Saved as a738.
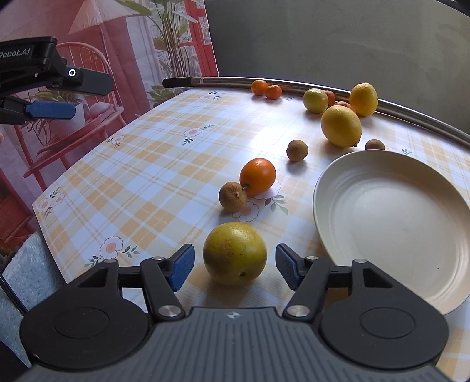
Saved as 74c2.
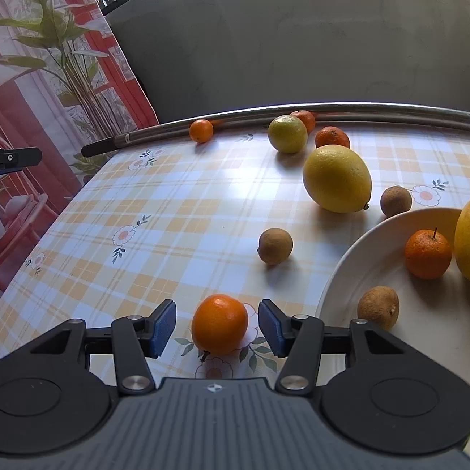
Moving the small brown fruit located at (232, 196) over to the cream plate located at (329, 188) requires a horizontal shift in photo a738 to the right.
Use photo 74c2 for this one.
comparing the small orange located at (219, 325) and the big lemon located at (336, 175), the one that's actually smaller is the small orange.
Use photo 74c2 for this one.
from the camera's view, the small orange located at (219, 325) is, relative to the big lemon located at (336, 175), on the left.
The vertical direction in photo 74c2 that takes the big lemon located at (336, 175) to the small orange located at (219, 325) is down.
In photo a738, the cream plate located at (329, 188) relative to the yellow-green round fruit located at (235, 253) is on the right.
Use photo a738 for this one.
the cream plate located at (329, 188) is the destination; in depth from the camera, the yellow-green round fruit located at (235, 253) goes farther
